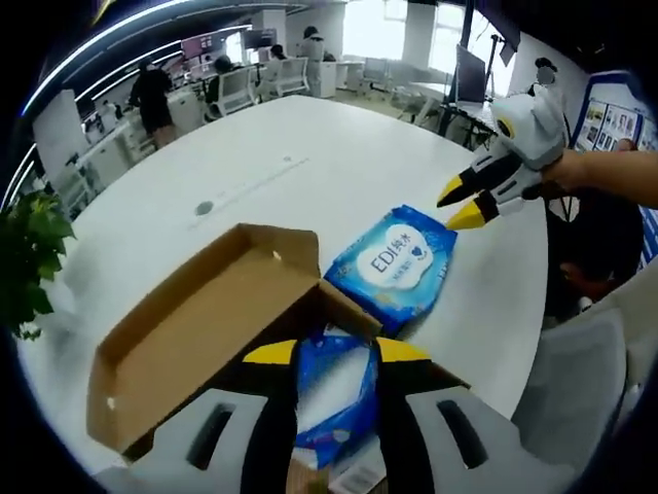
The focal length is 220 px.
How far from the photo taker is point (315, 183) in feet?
1.31

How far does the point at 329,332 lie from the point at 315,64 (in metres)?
3.86

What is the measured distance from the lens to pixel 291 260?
207mm

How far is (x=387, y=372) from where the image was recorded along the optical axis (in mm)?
78

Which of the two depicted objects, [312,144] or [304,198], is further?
[312,144]

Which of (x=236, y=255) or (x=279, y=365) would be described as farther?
(x=236, y=255)

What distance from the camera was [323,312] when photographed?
194mm

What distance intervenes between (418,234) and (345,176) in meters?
0.20

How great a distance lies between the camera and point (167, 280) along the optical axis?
0.672 feet

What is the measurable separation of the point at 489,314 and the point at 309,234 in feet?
0.88

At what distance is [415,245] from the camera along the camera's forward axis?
268 millimetres

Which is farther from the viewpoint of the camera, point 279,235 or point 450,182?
point 450,182

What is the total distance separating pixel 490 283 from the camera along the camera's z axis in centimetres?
26.9

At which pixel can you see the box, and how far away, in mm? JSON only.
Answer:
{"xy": [195, 329], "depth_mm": 175}

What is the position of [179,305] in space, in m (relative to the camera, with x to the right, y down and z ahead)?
(-0.203, 0.077, 0.218)

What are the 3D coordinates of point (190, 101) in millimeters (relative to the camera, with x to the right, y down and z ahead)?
(-1814, -1782, 1782)

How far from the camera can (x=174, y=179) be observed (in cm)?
42.8

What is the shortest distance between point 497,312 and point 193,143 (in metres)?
0.91

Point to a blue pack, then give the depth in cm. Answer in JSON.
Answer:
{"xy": [335, 396], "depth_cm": 15.0}
